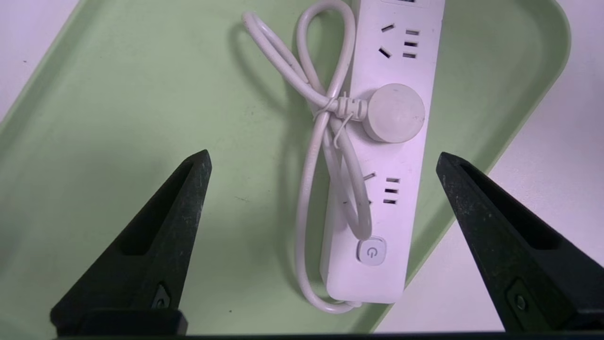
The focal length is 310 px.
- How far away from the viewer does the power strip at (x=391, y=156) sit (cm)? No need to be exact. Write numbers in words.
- eighteen centimetres
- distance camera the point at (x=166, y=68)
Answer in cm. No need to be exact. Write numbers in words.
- twenty centimetres
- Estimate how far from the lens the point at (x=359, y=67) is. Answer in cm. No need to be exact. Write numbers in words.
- seventeen centimetres
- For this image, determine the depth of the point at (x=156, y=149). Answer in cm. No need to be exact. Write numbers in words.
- twenty centimetres
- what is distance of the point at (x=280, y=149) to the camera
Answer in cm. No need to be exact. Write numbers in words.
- twenty centimetres
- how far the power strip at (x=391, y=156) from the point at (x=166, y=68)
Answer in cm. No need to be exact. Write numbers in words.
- fifteen centimetres
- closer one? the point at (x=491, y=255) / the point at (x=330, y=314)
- the point at (x=491, y=255)
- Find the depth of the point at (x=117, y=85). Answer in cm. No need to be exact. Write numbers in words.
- nineteen centimetres
